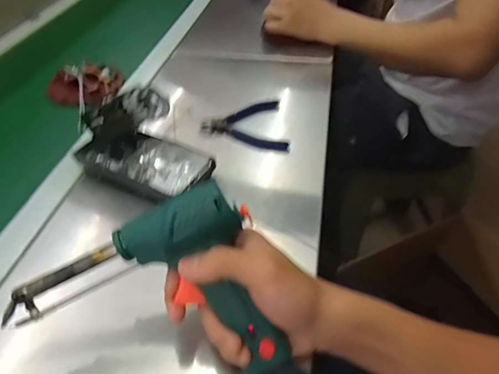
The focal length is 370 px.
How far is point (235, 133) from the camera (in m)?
0.512
